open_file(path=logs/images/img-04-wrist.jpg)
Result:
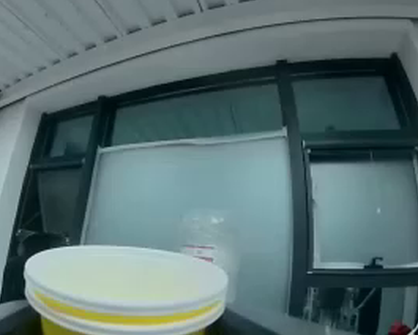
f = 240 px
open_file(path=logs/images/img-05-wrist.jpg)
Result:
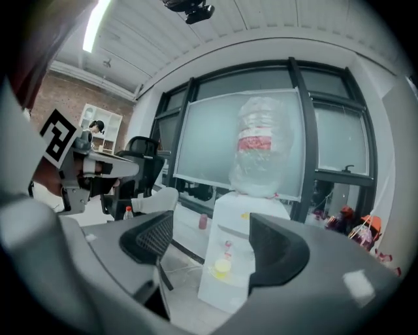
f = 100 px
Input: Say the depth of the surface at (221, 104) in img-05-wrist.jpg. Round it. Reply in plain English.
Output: Approximately 4 feet.
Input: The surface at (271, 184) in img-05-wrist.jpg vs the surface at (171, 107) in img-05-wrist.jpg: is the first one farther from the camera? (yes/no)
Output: No
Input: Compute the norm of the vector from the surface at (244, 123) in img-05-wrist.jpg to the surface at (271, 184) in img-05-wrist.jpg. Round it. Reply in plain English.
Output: Just about 1 foot.
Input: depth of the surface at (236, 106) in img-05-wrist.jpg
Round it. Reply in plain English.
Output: About 4 feet.
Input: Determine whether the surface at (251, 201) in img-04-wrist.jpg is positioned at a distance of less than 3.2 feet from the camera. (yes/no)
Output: No
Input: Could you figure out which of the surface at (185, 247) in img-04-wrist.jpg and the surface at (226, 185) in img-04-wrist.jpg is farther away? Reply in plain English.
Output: It would be the surface at (226, 185) in img-04-wrist.jpg.
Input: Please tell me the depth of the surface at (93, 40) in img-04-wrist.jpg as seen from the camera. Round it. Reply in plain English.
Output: 6 feet or so.
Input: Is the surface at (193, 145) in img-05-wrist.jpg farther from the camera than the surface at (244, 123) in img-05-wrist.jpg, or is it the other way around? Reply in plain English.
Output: The surface at (193, 145) in img-05-wrist.jpg is deeper.
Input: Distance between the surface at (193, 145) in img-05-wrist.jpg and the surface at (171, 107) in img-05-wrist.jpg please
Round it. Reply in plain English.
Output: It's about 4 feet.
